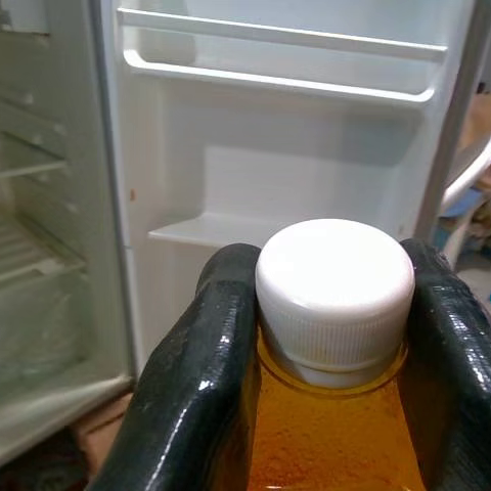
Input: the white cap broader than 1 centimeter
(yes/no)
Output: Yes
